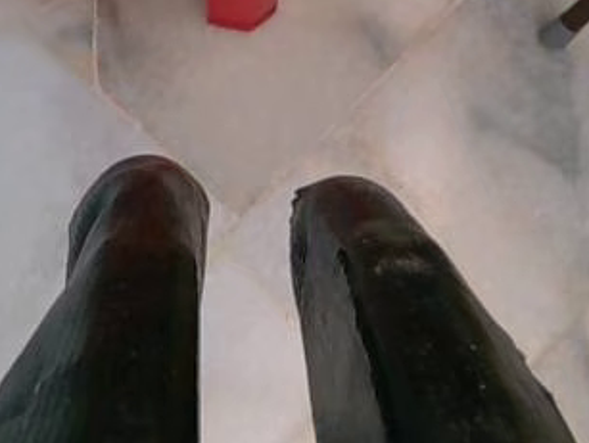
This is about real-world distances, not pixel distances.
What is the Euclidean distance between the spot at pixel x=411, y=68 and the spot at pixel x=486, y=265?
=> I get 19.5 centimetres.
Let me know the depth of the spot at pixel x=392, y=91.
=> Its depth is about 73.3 centimetres.
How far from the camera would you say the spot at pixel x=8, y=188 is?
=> Roughly 65.5 centimetres from the viewpoint.
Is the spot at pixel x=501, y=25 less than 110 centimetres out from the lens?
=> yes
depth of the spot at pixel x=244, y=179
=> The spot at pixel x=244, y=179 sits about 69.9 centimetres away.
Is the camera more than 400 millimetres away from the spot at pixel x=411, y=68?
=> yes
